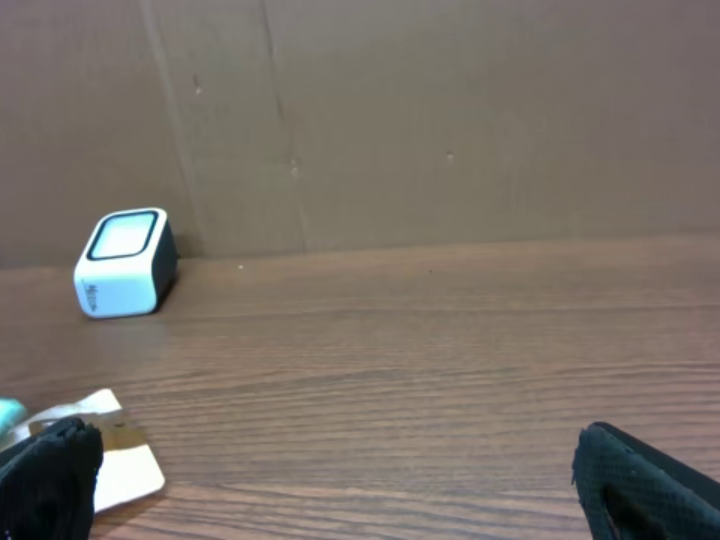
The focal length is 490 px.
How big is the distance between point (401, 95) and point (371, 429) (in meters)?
0.376

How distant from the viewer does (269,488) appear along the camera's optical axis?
12.30 inches

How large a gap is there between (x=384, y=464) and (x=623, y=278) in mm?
334

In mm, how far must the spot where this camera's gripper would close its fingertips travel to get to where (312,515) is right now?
228

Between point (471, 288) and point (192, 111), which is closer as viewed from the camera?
point (471, 288)

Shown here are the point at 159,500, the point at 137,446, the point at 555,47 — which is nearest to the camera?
the point at 159,500

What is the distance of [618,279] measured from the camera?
1.643 ft

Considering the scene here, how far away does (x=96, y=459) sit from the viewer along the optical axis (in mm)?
96

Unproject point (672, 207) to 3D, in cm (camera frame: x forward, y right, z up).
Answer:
(57.2, 36.4, 7.3)

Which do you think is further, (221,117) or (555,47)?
(221,117)

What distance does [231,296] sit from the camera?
55.9cm

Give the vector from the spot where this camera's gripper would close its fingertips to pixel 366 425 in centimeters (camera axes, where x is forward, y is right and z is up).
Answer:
(25.8, 0.8, -7.8)

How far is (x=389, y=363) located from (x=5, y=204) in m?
0.633

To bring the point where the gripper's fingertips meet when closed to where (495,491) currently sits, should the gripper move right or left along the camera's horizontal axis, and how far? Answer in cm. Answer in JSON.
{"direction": "right", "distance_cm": 8.4}

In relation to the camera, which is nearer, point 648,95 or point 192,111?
point 648,95

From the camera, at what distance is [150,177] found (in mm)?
638

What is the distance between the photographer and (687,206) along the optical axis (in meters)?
0.569

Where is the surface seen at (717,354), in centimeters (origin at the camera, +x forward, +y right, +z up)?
(38.1, 27.7, -6.6)

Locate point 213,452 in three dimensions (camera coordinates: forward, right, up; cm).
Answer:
(34.4, -10.4, -13.0)

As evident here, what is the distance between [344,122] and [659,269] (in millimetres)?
378

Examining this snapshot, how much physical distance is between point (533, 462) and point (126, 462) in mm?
268

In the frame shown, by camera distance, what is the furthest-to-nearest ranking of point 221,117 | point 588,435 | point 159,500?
point 221,117
point 159,500
point 588,435

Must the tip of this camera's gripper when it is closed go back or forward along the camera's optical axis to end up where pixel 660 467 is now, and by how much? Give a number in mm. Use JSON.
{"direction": "back", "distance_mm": 21}

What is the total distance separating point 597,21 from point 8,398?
67.5cm

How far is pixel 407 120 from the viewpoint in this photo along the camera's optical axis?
0.566 m

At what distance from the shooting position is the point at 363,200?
615mm

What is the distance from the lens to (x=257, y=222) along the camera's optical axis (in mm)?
647
